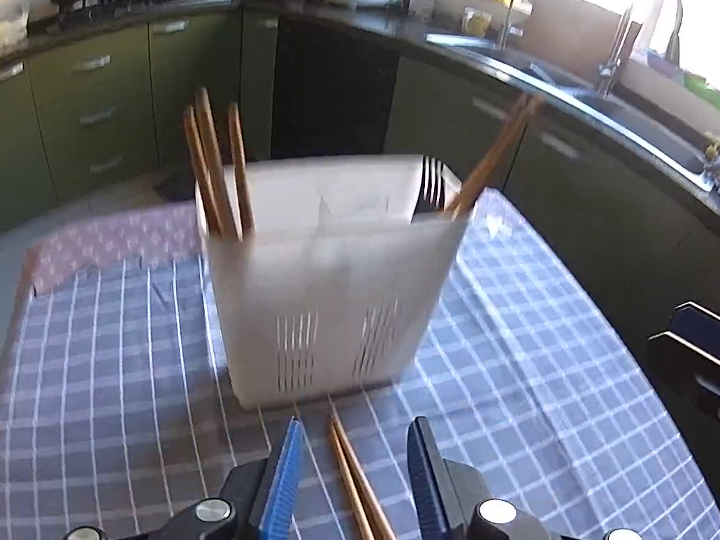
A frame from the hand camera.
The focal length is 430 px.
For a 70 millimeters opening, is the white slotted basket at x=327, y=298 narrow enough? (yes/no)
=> No.
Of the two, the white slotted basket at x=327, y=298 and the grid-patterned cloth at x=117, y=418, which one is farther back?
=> The grid-patterned cloth.
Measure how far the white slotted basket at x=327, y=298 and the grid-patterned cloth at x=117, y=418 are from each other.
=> 18.6 centimeters.
